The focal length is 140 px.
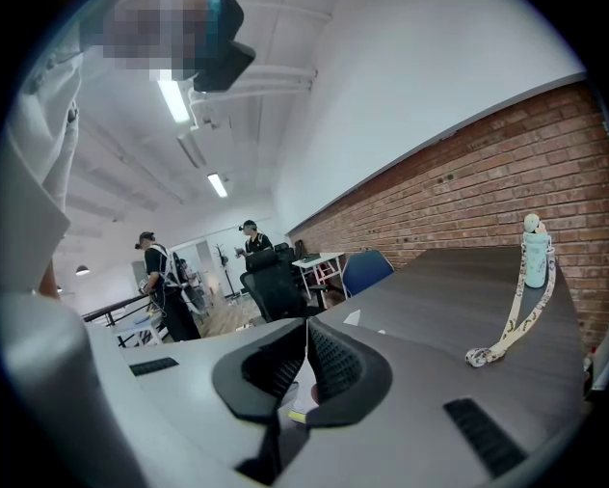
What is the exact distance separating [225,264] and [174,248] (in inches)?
78.87

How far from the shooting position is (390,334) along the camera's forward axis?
35.6 centimetres

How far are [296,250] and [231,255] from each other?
7.411 feet

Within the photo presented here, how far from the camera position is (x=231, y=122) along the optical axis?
1997mm

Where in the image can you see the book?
(301, 396)

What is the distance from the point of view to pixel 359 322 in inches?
18.50

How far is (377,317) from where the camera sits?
0.460 meters

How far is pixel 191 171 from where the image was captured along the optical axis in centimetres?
290.4

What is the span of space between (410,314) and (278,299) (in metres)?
1.219

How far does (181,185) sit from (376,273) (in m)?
4.984

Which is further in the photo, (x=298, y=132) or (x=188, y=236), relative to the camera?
(x=188, y=236)

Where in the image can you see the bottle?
[536,252]

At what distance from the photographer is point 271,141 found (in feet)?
8.842

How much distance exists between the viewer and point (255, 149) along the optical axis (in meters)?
2.929

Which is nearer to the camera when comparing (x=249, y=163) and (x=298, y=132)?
(x=298, y=132)

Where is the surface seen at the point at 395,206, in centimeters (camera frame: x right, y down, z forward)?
(80.8, -33.5, 115.3)

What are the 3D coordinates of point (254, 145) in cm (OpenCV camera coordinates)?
(-108.6, -216.7, 276.4)

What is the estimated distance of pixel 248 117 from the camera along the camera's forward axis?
77.82 inches

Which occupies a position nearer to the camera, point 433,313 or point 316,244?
point 433,313
